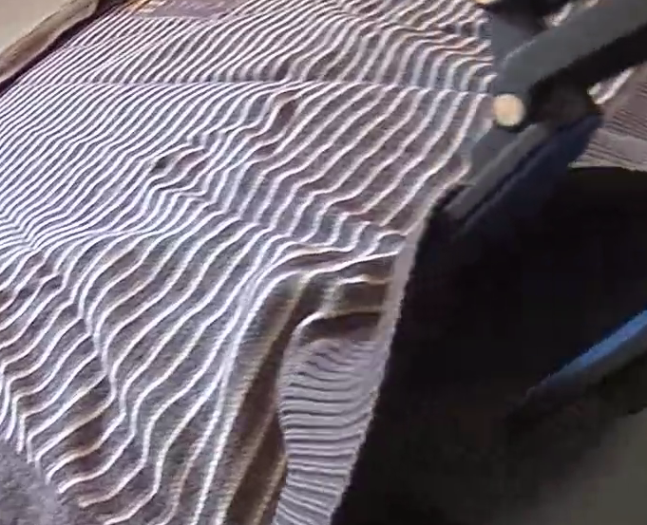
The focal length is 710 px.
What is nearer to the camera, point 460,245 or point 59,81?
point 460,245

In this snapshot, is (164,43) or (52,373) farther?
(164,43)

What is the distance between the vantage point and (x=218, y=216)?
0.917 ft

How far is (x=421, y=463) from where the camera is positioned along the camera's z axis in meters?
0.18

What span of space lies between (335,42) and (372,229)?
16.5 centimetres

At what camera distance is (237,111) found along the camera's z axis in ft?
1.14

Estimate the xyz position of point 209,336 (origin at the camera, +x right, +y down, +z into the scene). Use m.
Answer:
(-0.037, 0.024, 0.229)

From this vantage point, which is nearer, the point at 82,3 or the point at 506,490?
the point at 506,490

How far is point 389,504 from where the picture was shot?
17.8 centimetres

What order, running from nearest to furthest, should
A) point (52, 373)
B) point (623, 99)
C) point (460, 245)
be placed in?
point (460, 245) < point (52, 373) < point (623, 99)

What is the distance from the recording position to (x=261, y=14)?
0.44 meters

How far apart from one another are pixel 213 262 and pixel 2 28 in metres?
0.56

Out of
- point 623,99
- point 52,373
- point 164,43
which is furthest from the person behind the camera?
point 164,43

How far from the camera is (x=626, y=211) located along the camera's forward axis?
0.24m

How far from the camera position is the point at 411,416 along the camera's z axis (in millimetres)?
190

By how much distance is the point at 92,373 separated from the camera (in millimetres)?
237

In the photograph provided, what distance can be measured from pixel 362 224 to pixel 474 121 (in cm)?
7.8

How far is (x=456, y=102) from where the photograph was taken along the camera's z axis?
0.31 meters

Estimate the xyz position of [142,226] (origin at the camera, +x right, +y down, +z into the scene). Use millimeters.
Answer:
(-77, -17, 300)

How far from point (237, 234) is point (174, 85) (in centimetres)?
17.9

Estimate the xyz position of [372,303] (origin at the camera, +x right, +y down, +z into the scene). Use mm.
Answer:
(15, 12, 210)

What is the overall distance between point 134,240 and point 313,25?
193 millimetres

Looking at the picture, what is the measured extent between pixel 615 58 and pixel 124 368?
18.0 cm
